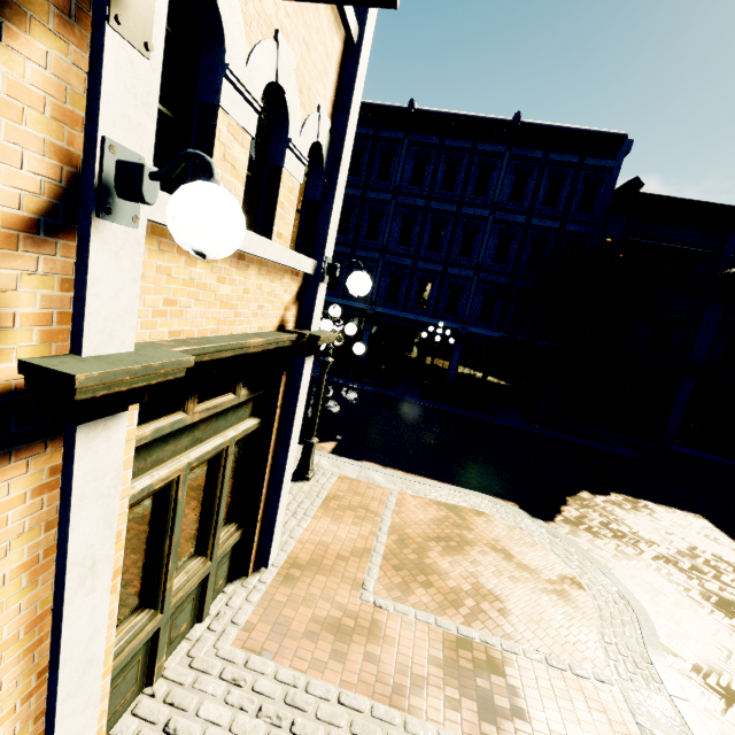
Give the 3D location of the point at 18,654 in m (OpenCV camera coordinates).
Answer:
(-1.68, 1.38, 1.77)

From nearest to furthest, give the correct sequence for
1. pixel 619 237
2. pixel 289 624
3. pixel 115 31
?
pixel 115 31 < pixel 289 624 < pixel 619 237

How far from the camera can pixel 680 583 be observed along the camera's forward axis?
714 cm

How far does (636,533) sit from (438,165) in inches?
682

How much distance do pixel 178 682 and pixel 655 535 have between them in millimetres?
10344

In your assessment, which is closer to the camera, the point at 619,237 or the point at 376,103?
the point at 619,237

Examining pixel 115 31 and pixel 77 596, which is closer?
pixel 115 31

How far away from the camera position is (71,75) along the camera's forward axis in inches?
55.4

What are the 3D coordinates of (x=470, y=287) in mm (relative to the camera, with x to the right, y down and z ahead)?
(5288, -4106, 18906)

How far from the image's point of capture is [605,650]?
498 centimetres

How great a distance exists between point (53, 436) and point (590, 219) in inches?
842

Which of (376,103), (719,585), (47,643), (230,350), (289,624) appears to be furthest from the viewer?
(376,103)

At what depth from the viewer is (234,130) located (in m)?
2.54

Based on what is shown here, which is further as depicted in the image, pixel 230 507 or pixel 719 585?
pixel 719 585

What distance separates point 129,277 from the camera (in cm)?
179

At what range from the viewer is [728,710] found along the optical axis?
4641 mm

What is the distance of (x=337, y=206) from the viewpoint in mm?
4430

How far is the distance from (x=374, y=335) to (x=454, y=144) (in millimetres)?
10320

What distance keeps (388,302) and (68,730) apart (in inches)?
744

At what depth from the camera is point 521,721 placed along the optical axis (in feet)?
12.7

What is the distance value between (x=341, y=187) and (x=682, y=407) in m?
20.2

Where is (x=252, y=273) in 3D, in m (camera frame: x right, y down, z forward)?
(-1.01, -0.82, 3.20)

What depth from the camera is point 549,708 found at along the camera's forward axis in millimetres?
4078
